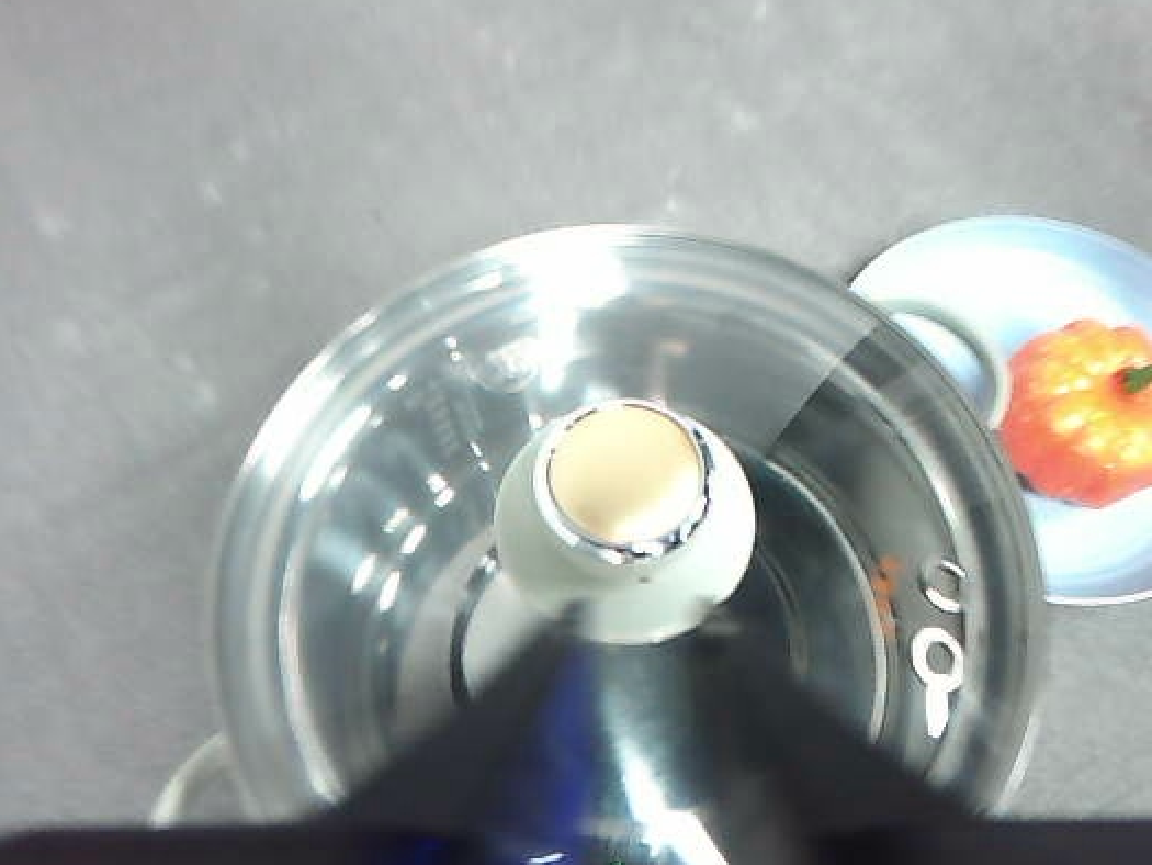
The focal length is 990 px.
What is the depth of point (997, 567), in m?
0.302
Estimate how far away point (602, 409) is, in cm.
25.4
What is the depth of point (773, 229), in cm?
53.2
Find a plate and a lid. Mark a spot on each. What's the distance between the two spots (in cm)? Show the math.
Plate: at (979, 268), depth ≈ 51.4 cm
Lid: at (369, 609), depth ≈ 34.2 cm
Gap across the image ≈ 30.4 cm
Depth gap = 51.4 - 34.2 = 17.2 cm
Straight-line distance = sqrt(gap across the image^2 + depth gap^2) = sqrt(30.4^2 + 17.2^2) = 34.9 cm
